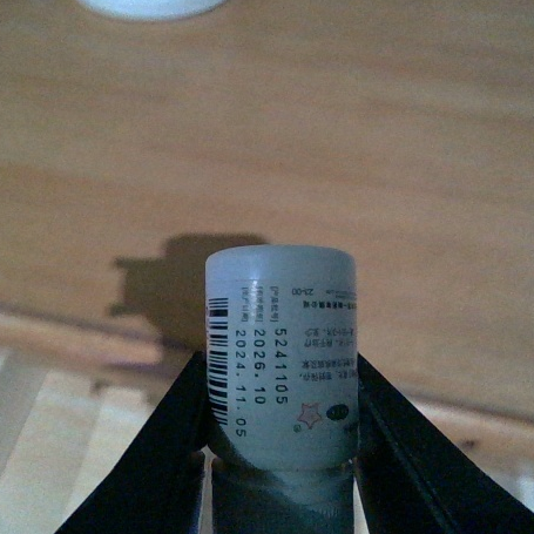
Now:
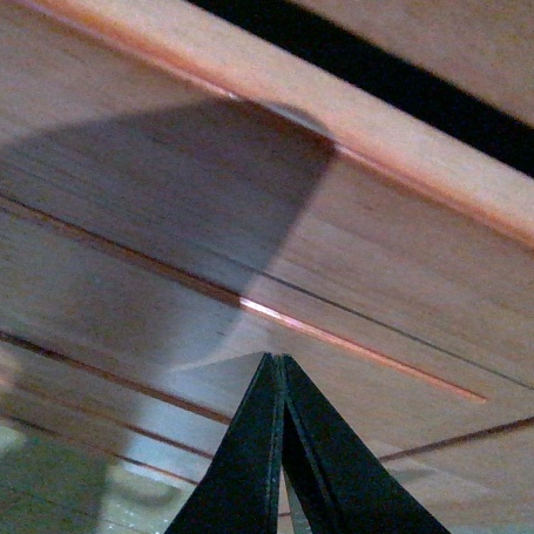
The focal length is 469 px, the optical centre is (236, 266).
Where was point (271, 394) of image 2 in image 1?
on the gripper
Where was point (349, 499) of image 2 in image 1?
on the gripper
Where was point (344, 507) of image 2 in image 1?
on the gripper
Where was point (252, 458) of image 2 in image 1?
on the gripper
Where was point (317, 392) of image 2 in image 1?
on the gripper
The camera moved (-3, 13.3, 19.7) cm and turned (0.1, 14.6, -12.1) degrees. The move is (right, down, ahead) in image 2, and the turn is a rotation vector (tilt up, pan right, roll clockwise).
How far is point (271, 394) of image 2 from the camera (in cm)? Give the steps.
In image 1: it moves with the camera, so can't triangulate
Estimated depth ≈ 8.0 cm
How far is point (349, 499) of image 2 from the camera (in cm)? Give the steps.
In image 1: it moves with the camera, so can't triangulate
Estimated depth ≈ 6.2 cm
